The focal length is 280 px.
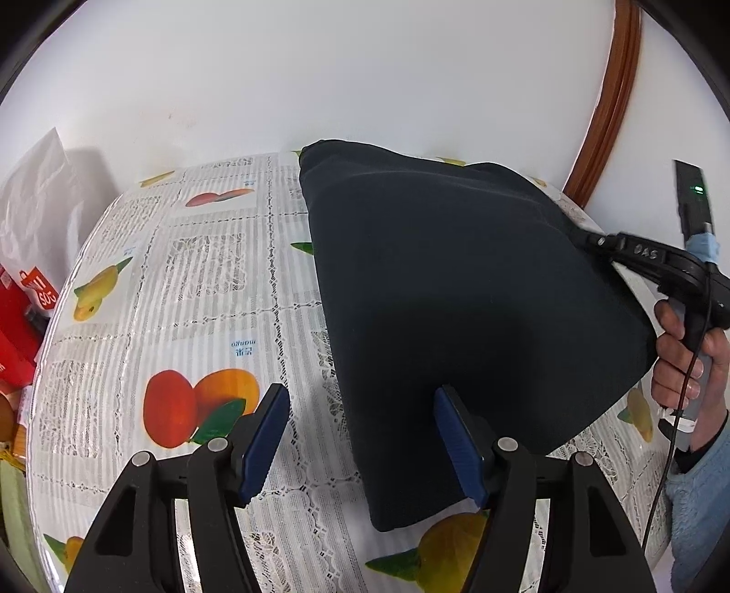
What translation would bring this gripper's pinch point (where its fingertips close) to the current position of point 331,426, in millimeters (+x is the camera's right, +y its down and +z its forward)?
(-16, 28, 18)

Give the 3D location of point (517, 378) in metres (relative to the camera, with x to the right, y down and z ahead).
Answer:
(0.085, 0.035, 0.132)

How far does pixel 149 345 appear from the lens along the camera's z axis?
0.164 metres

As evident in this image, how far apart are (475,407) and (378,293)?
0.249ft

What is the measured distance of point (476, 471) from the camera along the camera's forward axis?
0.067 m

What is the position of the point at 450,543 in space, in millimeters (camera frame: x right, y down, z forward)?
(49, 124, 108)

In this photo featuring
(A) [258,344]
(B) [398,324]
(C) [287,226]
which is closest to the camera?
(B) [398,324]

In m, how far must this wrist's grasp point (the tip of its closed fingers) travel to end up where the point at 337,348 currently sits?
0.023

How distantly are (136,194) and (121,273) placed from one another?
0.190 m

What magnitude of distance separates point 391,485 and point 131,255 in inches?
12.19

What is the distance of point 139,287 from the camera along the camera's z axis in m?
0.195

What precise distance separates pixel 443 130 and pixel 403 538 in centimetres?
50.8

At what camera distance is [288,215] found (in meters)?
0.265

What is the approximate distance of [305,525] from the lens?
0.112 metres

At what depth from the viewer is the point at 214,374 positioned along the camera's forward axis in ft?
0.521

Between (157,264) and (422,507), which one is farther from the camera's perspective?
(157,264)

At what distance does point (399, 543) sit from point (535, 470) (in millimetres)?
95

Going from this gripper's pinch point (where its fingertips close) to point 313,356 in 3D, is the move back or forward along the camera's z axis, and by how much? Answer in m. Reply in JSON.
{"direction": "forward", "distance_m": 0.045}

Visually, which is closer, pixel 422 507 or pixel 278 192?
pixel 422 507

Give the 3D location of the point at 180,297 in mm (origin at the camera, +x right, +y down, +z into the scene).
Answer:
(-143, -14, 192)

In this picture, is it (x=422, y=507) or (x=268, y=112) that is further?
(x=268, y=112)

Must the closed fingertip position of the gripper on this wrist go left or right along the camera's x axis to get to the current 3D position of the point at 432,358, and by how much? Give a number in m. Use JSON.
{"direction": "right", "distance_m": 0.035}

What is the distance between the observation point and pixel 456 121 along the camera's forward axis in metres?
0.363

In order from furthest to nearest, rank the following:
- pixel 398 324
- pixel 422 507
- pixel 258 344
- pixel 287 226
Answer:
1. pixel 287 226
2. pixel 258 344
3. pixel 398 324
4. pixel 422 507

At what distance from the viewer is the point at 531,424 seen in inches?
4.77

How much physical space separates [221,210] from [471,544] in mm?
359

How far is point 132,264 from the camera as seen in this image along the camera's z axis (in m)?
0.212
